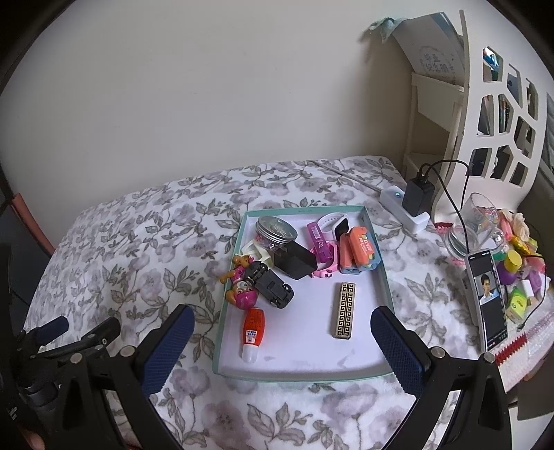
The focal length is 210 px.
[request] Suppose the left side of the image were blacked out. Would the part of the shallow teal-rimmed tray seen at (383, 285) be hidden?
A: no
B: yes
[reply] A
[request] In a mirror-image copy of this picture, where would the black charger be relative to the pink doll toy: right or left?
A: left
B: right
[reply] A
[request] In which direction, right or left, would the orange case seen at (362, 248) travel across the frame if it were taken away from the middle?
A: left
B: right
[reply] B
